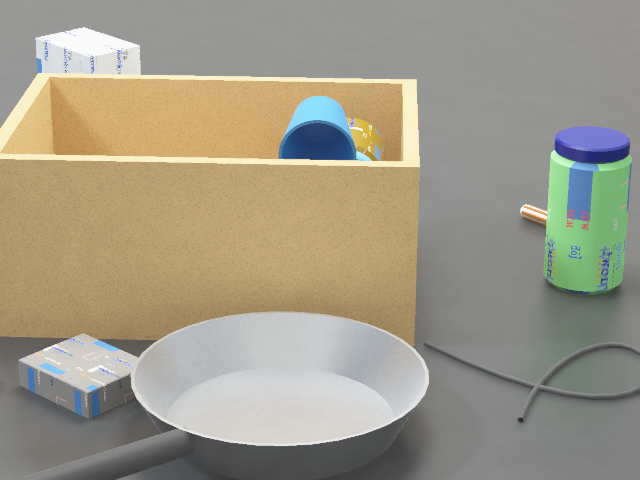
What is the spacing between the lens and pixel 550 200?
63.62 inches

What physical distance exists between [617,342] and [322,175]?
0.307 metres

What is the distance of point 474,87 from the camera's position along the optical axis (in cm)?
225.2

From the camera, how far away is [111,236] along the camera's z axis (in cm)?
149.0

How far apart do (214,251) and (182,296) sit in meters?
0.053

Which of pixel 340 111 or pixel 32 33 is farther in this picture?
pixel 32 33

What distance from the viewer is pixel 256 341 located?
146.9 cm

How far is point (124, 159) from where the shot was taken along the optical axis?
4.817 feet

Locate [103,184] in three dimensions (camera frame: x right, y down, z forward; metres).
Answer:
(-0.188, -0.048, 1.472)

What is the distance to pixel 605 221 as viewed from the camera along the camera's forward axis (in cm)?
159.3

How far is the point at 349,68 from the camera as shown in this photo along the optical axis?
2.331 meters

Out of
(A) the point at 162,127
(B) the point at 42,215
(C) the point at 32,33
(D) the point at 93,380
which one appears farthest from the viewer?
(C) the point at 32,33

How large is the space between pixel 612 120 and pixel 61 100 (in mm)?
755

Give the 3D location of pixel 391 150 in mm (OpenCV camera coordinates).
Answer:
(72, -90, 1710)

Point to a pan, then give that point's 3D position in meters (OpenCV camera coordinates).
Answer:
[266, 399], at (-0.045, 0.133, 1.413)

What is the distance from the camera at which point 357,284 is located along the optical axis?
1.498m

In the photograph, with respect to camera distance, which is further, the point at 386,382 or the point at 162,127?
the point at 162,127

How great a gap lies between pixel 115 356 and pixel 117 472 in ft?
0.777
